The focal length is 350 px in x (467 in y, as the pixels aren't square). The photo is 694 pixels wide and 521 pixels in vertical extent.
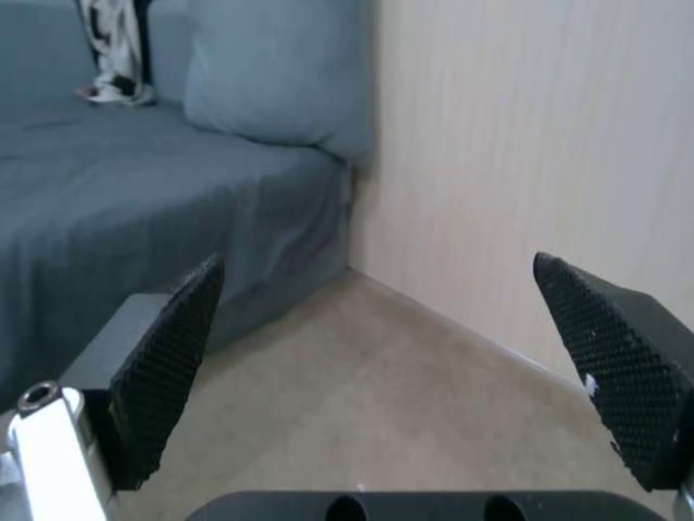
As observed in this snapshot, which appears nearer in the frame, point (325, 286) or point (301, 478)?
point (301, 478)

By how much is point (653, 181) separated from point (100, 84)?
5.931 feet

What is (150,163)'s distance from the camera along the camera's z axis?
31.09 inches

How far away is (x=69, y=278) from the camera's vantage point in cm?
54.4

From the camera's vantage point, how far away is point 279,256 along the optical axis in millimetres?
840

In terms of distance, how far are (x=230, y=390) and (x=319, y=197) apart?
1.349ft

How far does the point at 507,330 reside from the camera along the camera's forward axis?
32.32 inches

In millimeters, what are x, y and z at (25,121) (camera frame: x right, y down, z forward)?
(-988, -326, 1084)

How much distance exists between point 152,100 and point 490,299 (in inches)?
54.70

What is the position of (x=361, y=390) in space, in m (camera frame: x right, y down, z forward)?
(0.034, 0.200, 0.729)

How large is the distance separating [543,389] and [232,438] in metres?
0.63

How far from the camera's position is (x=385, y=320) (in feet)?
3.00

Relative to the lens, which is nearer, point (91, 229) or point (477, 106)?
point (91, 229)

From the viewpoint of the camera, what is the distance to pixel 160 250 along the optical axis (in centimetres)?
63.7

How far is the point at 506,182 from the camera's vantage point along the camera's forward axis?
728mm

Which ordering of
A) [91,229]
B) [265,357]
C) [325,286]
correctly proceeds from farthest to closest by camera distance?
[325,286], [265,357], [91,229]

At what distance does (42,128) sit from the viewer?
101.1 cm

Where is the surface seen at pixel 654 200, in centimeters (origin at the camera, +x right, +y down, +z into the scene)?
(51.1, -7.6, 57.2)

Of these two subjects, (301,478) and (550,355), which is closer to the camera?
(301,478)

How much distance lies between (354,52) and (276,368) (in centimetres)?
57.9

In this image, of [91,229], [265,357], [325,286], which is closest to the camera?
[91,229]

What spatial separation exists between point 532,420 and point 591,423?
0.11 m

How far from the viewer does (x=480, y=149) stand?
0.75 meters
